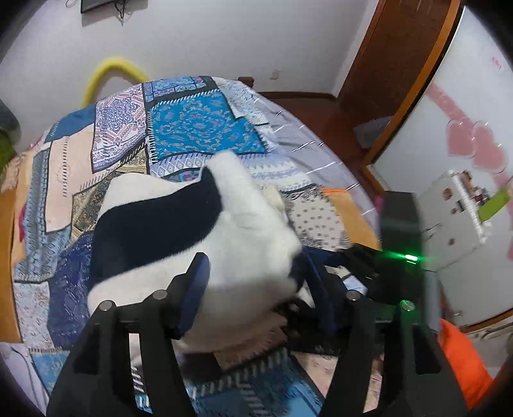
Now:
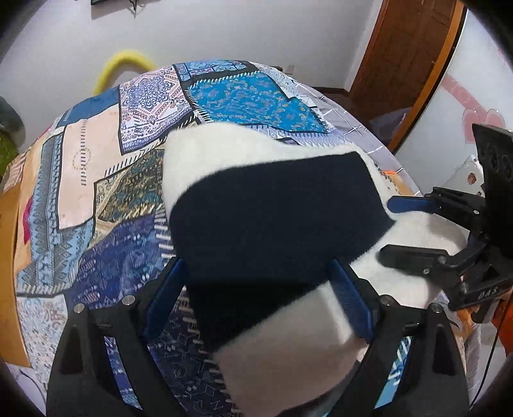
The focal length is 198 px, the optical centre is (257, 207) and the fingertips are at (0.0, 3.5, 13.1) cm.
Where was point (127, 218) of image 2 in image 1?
[87, 231]
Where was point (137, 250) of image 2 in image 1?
[88, 255]
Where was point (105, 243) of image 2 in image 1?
[72, 247]
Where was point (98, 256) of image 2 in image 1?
[68, 256]
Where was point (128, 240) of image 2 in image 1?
[84, 247]
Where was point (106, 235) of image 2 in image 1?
[75, 241]
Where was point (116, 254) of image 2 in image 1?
[78, 256]
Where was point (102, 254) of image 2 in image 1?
[70, 255]
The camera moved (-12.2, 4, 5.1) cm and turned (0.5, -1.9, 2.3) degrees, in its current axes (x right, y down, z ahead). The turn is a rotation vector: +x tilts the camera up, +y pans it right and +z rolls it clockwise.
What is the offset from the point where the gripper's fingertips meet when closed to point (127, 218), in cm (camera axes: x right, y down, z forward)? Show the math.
In image 1: (87, 231)
Lens distortion: too large to triangulate
Estimated depth ≈ 19.3 cm
Right of the camera ≈ -15.0 cm
Down from the camera ≈ 1.4 cm
Offset = (right, down, depth) - fingertips = (-15.0, 1.4, 19.3) - (0.0, 3.5, 13.1) = (-15.0, -2.1, 6.2) cm
Between the fingers? no
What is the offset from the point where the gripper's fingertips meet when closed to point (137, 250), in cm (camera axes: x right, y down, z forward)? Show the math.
In image 1: (88, 255)
Lens distortion: too large to triangulate
Estimated depth ≈ 15.9 cm
Right of the camera ≈ -11.4 cm
Down from the camera ≈ 4.1 cm
Offset = (right, down, depth) - fingertips = (-11.4, 4.1, 15.9) - (0.0, 3.5, 13.1) = (-11.4, 0.6, 2.8) cm
Between the fingers? no
